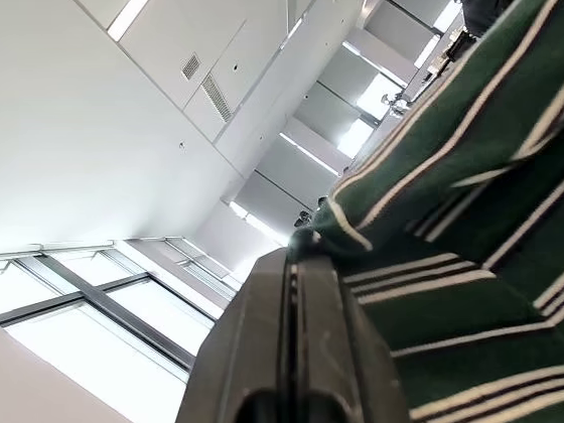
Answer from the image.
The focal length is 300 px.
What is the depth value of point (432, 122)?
8.8 centimetres
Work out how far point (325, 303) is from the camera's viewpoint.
6.2 centimetres
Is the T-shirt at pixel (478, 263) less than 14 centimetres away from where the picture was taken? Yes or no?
Yes
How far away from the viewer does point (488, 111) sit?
8.4 centimetres
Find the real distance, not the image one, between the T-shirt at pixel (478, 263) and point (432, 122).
4.8 centimetres
